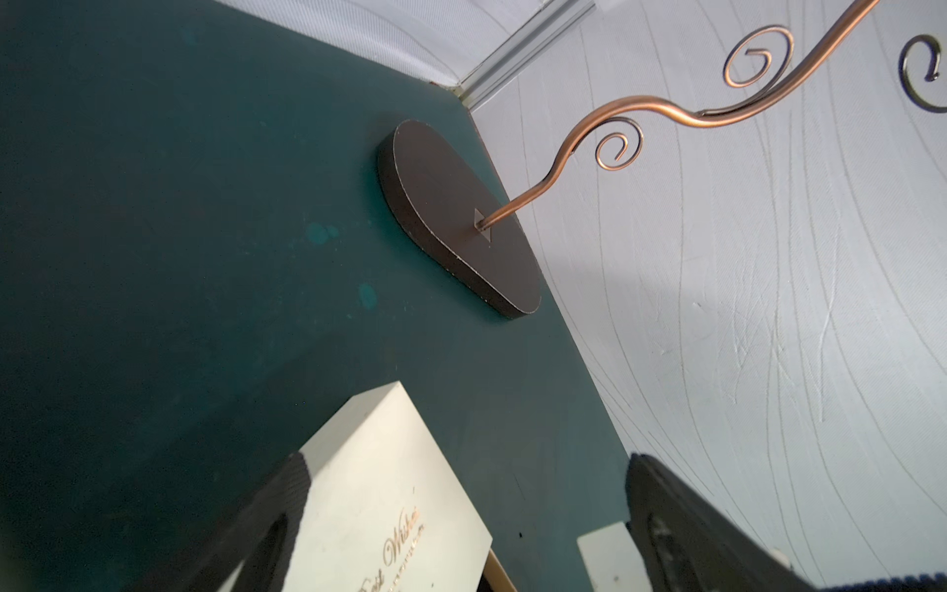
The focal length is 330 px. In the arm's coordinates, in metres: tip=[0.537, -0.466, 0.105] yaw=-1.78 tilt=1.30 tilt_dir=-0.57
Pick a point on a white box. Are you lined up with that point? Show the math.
White box: pixel (392, 531)
Where the gripper would land if it went straight down: (374, 492)
Offset right in the image ~ 0.010 m
Offset up in the image ~ -0.010 m
Image right, in the arm's axes = (cos(yaw), sin(yaw)) = (cos(-1.78), sin(-1.78)) = (-0.208, -0.978)
Image up, in the arm's axes = (-sin(yaw), cos(yaw)) = (0.978, -0.208)
Move = offset right * image right + offset up * image up = 0.010 * (-0.208, -0.978) + (-0.010) * (0.978, -0.208) = (-0.012, -0.008) m
New position = tip + move = (0.537, -0.466) + (-0.012, -0.008) = (0.525, -0.474) m
Length of the move = sqrt((-0.012)**2 + (-0.008)**2) = 0.014 m
Lined up (within 0.02 m)? 0.014 < 0.02, so yes
